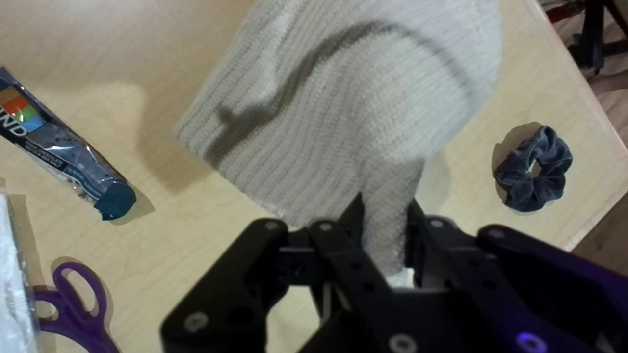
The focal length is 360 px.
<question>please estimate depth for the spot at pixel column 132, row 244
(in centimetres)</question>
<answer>About 35.7 cm</answer>
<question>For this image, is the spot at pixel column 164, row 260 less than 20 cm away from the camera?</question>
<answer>Nope</answer>
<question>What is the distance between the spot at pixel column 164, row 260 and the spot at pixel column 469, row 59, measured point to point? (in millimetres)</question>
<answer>About 331 mm</answer>
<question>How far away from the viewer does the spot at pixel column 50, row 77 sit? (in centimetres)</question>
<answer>About 32.6 cm</answer>
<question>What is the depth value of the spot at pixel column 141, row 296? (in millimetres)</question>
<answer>About 362 mm</answer>
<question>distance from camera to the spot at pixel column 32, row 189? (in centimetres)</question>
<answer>About 33.4 cm</answer>
